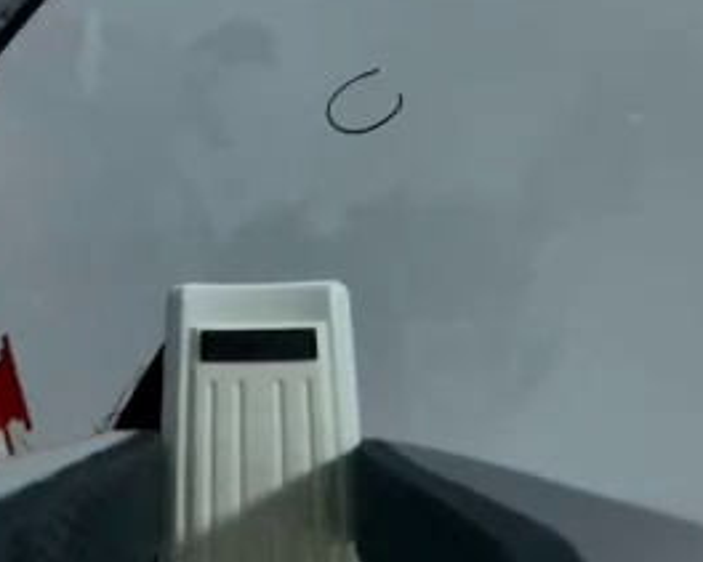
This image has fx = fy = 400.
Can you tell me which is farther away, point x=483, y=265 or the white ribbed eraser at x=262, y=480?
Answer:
Point x=483, y=265 is farther.
